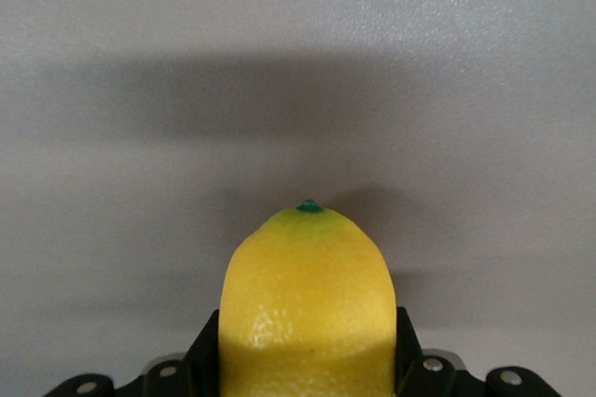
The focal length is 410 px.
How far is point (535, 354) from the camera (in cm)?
18.2
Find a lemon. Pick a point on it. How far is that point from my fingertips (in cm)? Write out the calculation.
Where the fingertips would meet: pixel (309, 326), depth ~ 16.4 cm
Lemon: pixel (307, 313), depth ~ 11.7 cm
Forward = object depth - fingertip depth = 11.7 - 16.4 = -4.7 cm
Right of the fingertips ~ 0.2 cm
Down from the fingertips ~ -2.1 cm
Straight-line distance = sqrt(forward**2 + right**2 + down**2) = sqrt((-4.7)**2 + 0.2**2 + (-2.1)**2) = 5.2 cm
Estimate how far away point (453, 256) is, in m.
0.169
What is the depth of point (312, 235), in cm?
13.1
